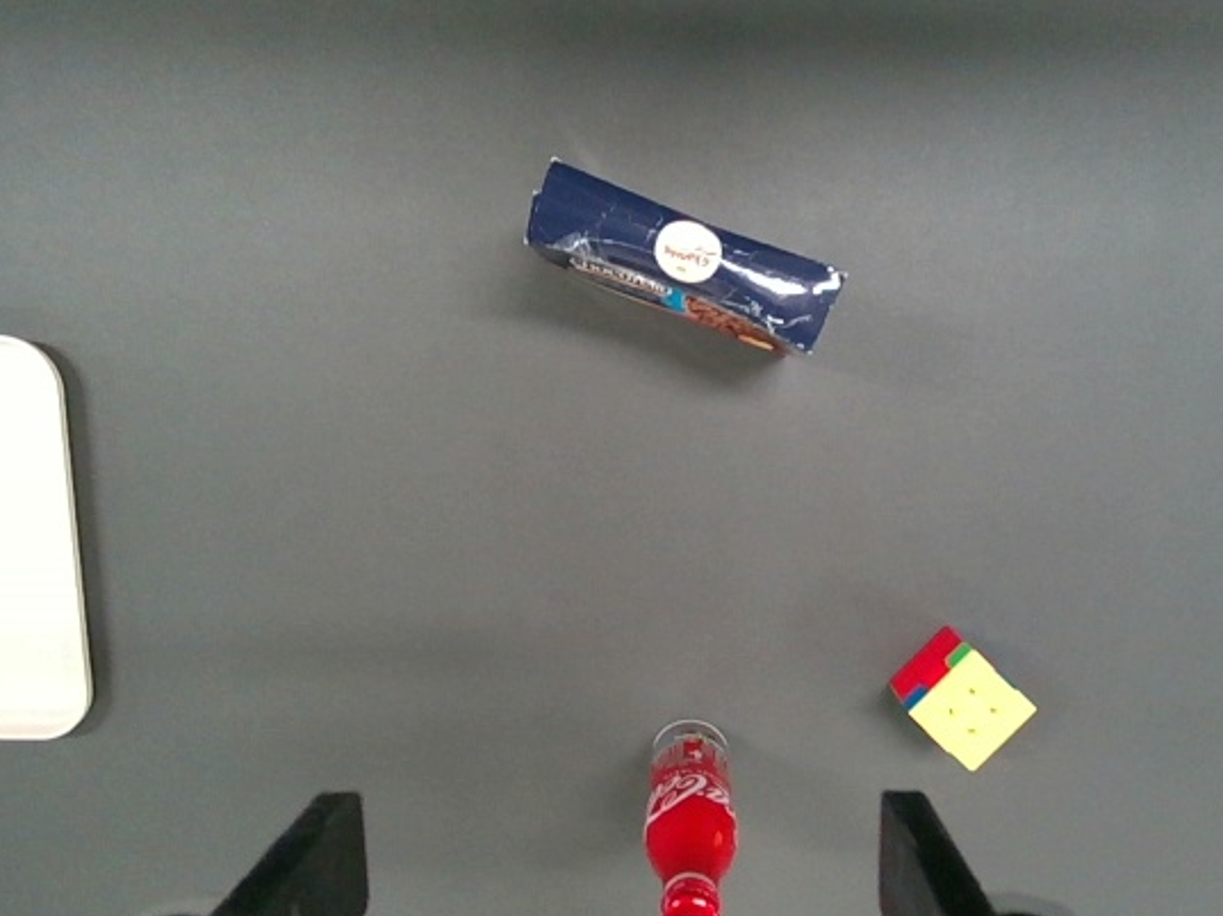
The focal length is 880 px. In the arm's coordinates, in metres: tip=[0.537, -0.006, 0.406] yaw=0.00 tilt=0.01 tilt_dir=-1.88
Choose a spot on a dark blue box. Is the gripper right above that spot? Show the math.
Dark blue box: pixel (741, 288)
Going straight down, the gripper lands at: (658, 502)
Error right in the picture ≈ 0.045 m
Error up in the picture ≈ 0.121 m
Picture right, in the arm's axes = (cos(yaw), sin(yaw)) = (cos(0.00), sin(0.00)) = (1.000, 0.000)
Picture up, in the arm's axes = (-sin(yaw), cos(yaw)) = (0.000, 1.000)
Move = error right × picture right + error up × picture up = 0.045 × (1.000, 0.000) + 0.121 × (0.000, 1.000) = (0.045, 0.121) m
Goal = tip + move = (0.537, -0.006) + (0.045, 0.121) = (0.582, 0.115) m
Length of the move = √(0.045² + 0.121²) = 0.129 m
Lined up (within 0.02 m)? 0.129 ≥ 0.02, so no
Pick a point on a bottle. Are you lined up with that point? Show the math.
Bottle: pixel (691, 837)
Going straight down, the gripper lands at: (658, 502)
Error right in the picture ≈ 0.016 m
Error up in the picture ≈ -0.162 m
Picture right, in the arm's axes = (cos(yaw), sin(yaw)) = (cos(0.00), sin(0.00)) = (1.000, 0.000)
Picture up, in the arm's axes = (-sin(yaw), cos(yaw)) = (0.000, 1.000)
Move = error right × picture right + error up × picture up = 0.016 × (1.000, 0.000) + (-0.162) × (0.000, 1.000) = (0.016, -0.162) m
Goal = tip + move = (0.537, -0.006) + (0.016, -0.162) = (0.553, -0.168) m
Length of the move = √(0.016² + (-0.162)²) = 0.163 m
Lined up (within 0.02 m)? 0.163 ≥ 0.02, so no
